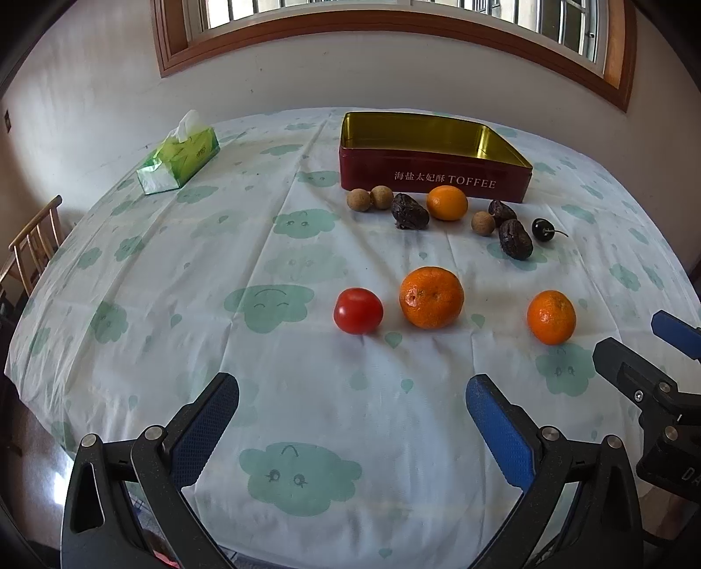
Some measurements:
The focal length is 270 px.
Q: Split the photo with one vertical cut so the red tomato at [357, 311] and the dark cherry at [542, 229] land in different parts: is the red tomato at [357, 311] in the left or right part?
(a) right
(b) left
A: (b) left
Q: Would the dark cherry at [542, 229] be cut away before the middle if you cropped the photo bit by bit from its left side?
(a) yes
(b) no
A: (b) no
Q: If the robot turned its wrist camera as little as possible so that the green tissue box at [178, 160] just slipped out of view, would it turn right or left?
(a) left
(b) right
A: (b) right
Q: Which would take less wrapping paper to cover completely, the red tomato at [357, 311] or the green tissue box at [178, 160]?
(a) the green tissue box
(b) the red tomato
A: (b) the red tomato
